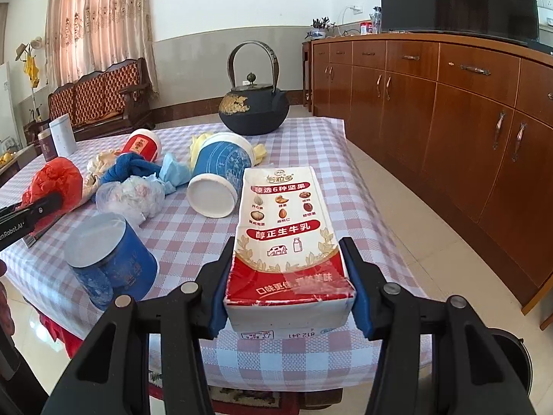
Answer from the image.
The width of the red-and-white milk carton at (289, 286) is 5 centimeters.
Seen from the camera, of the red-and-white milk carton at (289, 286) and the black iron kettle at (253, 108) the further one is the black iron kettle.
